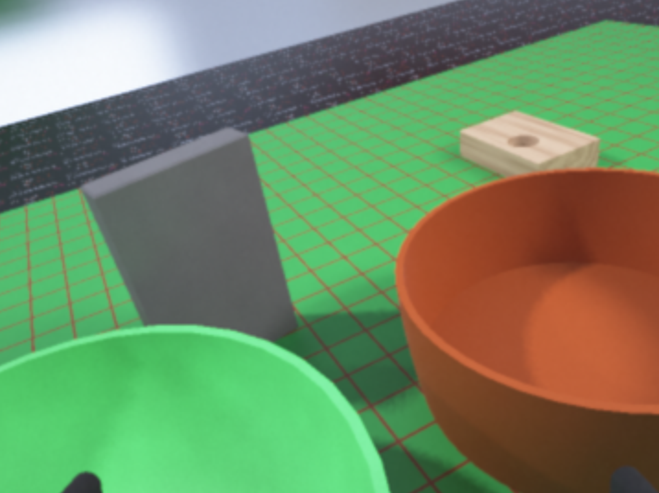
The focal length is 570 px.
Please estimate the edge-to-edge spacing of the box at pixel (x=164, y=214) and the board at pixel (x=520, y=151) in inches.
about 6.4 in

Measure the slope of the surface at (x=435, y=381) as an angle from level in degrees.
about 84°

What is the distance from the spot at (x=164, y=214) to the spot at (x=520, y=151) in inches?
about 8.5 in

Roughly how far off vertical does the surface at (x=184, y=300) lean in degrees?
about 0°

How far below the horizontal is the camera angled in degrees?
about 31°

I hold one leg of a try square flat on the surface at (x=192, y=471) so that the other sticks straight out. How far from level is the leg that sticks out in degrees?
about 54°

